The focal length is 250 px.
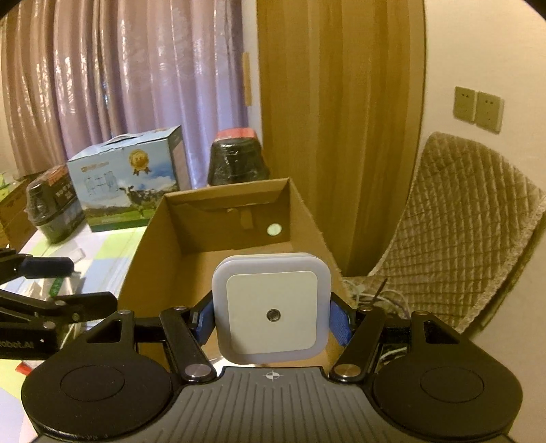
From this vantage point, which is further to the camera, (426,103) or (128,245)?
(426,103)

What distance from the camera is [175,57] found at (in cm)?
99.8

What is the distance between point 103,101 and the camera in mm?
1014

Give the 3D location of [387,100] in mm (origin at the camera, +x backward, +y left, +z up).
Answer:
(-584, -324, 379)

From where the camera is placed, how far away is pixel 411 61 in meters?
0.51

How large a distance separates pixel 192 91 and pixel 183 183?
35.03 inches

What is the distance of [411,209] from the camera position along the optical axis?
658mm

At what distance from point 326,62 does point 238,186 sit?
42.0 centimetres

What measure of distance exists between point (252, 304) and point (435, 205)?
641 millimetres

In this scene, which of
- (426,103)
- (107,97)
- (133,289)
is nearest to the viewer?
(133,289)

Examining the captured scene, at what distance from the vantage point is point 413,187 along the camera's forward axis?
639mm

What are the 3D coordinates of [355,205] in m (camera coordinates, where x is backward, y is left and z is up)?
(-0.770, -0.264, 0.098)

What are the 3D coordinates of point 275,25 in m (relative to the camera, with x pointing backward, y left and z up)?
(-0.448, -0.009, 0.497)

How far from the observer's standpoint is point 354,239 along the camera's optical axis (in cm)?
84.8

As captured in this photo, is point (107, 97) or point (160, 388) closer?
point (160, 388)

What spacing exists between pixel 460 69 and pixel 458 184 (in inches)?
12.30

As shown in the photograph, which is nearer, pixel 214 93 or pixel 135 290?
pixel 135 290

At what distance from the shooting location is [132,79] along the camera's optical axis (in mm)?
1011

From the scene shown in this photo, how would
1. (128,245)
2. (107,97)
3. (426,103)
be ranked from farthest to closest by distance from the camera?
(107,97)
(426,103)
(128,245)

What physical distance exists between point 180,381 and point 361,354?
49 mm

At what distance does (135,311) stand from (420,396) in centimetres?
26.3

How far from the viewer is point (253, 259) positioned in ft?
0.36

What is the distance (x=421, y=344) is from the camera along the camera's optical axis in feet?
0.20
